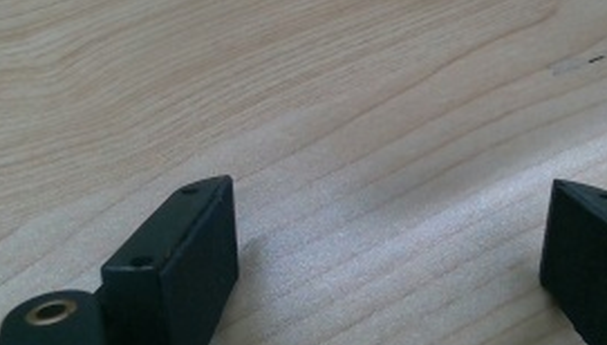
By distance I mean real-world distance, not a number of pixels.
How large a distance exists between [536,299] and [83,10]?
150mm

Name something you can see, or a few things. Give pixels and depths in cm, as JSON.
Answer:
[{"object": "bare table", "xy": [204, 84], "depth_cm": 13.7}]

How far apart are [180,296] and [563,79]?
0.382 ft

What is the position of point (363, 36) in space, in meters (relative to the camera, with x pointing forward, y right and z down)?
(0.142, 0.018, -0.040)

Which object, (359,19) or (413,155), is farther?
(359,19)

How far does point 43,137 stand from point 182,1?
0.058 meters

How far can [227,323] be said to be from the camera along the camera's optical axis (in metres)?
0.103

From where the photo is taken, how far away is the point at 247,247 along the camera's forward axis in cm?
11.2

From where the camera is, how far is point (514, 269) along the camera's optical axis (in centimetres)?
10.4

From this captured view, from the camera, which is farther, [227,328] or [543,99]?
[543,99]

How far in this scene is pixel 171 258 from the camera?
0.066 meters

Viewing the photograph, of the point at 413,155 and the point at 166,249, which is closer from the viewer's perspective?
the point at 166,249

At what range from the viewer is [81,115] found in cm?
13.4

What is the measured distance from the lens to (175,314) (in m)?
0.065

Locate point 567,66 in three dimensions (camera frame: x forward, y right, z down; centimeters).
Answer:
(13.2, 7.4, -3.0)

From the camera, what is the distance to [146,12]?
0.153 metres

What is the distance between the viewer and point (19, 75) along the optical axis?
0.468 feet
